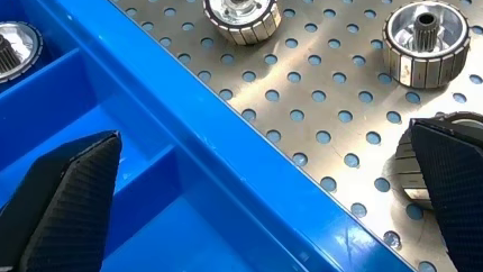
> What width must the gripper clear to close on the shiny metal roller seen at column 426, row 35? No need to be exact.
4 cm
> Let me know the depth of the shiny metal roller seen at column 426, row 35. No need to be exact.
20 cm
